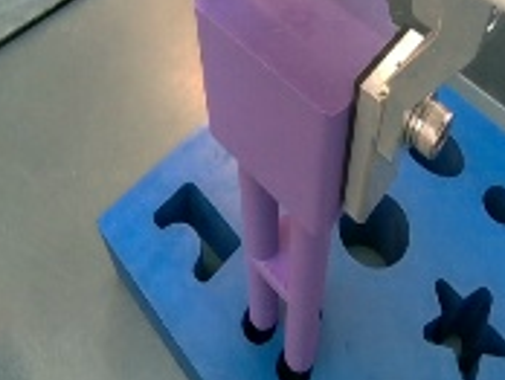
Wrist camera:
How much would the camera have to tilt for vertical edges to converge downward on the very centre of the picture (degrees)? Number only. 38
